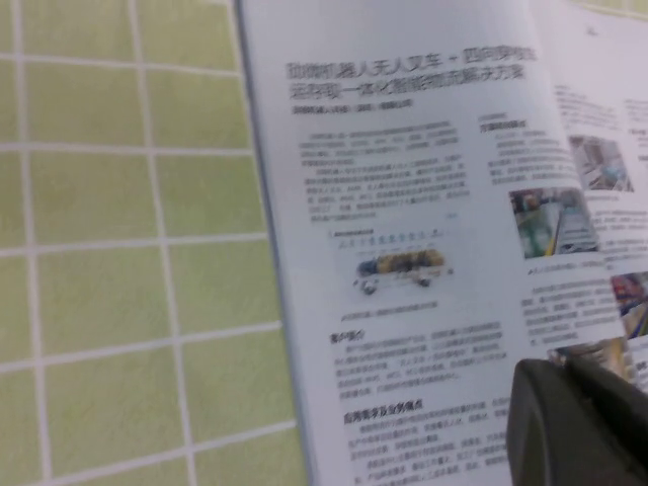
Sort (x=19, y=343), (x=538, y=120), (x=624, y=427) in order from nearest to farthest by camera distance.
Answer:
1. (x=624, y=427)
2. (x=19, y=343)
3. (x=538, y=120)

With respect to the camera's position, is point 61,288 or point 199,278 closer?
point 61,288

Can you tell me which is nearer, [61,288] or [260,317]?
[61,288]

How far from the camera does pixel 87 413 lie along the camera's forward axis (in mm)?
229

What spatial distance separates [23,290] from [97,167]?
6.2 centimetres

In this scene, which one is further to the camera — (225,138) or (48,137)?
(225,138)

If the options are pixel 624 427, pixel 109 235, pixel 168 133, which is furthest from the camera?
pixel 168 133

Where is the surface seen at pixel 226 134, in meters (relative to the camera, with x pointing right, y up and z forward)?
(-0.046, 0.058, 0.302)

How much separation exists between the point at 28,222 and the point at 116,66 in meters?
0.089

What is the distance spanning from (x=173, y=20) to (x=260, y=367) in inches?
7.12

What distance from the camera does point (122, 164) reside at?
27.2 centimetres

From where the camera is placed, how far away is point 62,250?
24.7 cm

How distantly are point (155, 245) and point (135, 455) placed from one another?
86 mm

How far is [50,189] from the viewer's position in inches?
9.99

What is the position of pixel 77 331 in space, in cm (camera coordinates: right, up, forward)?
(-9.4, -3.1, 23.8)

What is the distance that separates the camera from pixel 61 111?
0.268 metres

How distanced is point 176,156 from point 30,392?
120mm

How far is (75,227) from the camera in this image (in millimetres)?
252

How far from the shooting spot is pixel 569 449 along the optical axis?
8.0 centimetres

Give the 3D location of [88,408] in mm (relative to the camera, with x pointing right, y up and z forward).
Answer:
(-86, -59, 230)

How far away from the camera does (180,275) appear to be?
0.265 m

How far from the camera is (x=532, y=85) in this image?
38.3 centimetres

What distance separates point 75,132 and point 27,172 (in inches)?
1.12
